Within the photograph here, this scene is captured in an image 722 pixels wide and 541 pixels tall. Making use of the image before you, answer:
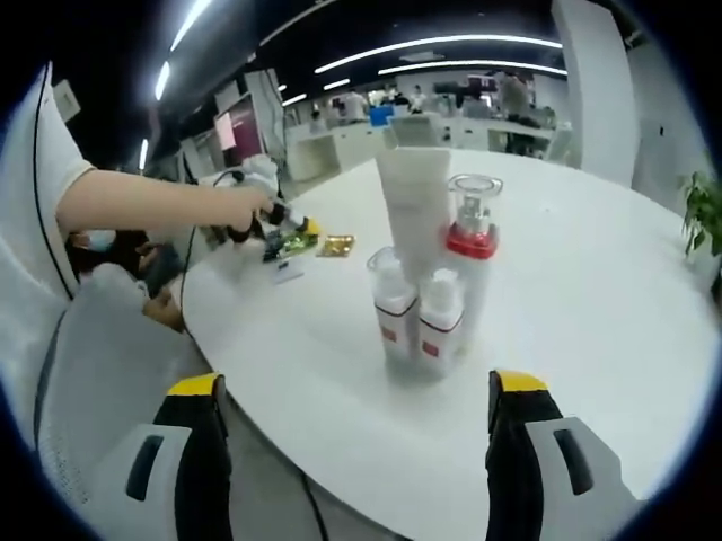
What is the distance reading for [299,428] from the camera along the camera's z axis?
0.629 feet

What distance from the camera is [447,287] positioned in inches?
5.73

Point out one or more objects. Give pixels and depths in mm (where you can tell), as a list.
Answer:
- white card [282,271]: 414 mm
- gold sachet [336,244]: 447 mm
- red collar [470,246]: 152 mm
- white tube [415,209]: 175 mm
- potted plant [701,220]

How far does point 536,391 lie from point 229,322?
38.1cm

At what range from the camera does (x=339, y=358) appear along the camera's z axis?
9.90 inches

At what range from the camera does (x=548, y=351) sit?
0.617 ft

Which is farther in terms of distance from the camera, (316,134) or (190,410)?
(316,134)

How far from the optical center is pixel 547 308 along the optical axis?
0.229 meters

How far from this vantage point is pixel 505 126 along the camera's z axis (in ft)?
6.057

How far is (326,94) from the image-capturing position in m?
4.027

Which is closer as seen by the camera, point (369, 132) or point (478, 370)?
point (478, 370)

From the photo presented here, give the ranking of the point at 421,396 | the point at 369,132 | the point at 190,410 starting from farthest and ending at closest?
the point at 369,132, the point at 421,396, the point at 190,410

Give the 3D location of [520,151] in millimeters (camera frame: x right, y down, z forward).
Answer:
(1738, -1277, 1864)

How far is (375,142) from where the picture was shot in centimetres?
243.8

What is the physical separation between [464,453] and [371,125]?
3.138 m

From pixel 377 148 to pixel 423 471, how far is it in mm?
2807

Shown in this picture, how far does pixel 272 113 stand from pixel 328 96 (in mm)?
4814

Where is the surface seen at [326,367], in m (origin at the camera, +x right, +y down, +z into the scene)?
(-0.033, 0.105, 0.245)
